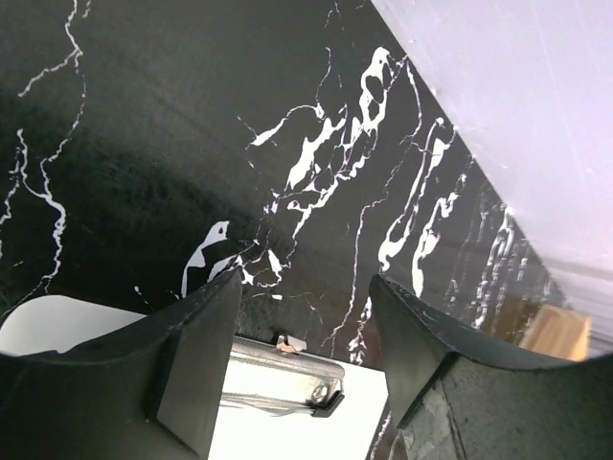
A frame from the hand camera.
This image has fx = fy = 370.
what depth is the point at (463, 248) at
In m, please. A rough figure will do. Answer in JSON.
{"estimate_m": 0.30}

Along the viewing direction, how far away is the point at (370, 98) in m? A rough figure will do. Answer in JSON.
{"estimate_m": 0.19}

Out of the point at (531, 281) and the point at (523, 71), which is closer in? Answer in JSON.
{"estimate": "point at (523, 71)"}

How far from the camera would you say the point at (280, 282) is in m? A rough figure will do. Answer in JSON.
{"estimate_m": 0.17}

